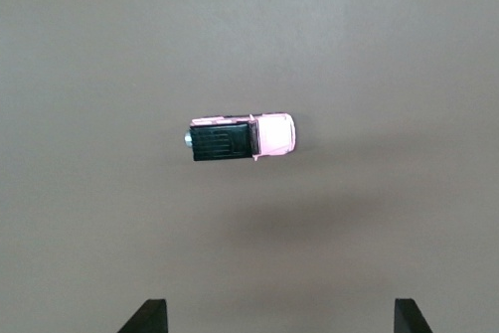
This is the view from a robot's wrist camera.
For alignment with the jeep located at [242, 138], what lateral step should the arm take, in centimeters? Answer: left 6.2 centimeters
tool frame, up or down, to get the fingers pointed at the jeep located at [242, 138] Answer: up
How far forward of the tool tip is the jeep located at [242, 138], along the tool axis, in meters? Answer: 0.274 meters
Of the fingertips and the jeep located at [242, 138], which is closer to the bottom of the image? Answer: the fingertips
